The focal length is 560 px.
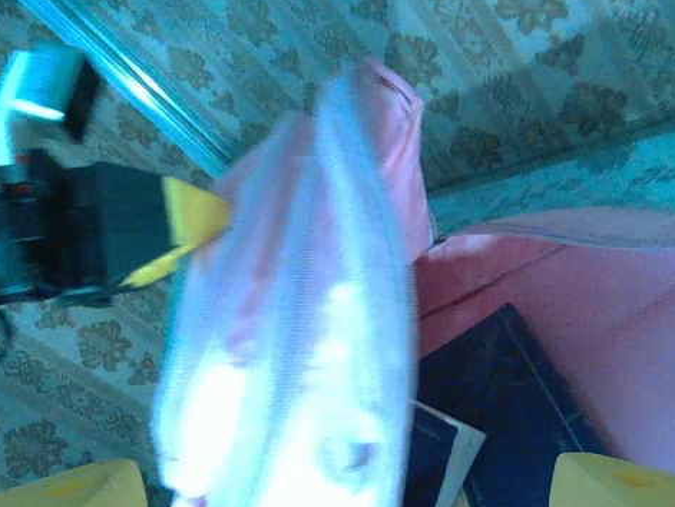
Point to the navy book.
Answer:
[509,471]

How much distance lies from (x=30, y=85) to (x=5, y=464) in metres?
0.517

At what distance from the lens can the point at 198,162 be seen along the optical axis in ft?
2.770

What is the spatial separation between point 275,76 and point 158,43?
0.169m

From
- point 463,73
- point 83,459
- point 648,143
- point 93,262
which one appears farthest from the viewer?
point 83,459

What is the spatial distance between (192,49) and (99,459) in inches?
20.86

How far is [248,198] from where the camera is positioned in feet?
0.862

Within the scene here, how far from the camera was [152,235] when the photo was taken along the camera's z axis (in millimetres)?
263

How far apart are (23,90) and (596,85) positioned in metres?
0.502

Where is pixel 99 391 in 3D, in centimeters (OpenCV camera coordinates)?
(-29.8, 17.4, 69.6)

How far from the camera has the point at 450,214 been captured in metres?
0.666

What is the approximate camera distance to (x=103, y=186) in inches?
10.28

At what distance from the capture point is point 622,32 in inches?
19.81

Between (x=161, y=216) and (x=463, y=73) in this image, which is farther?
(x=463, y=73)

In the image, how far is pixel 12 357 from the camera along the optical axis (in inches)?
25.10

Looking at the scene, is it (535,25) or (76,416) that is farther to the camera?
(76,416)

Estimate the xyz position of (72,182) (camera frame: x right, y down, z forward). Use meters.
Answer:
(-0.125, -0.033, 0.264)

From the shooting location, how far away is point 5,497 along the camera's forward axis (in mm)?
76
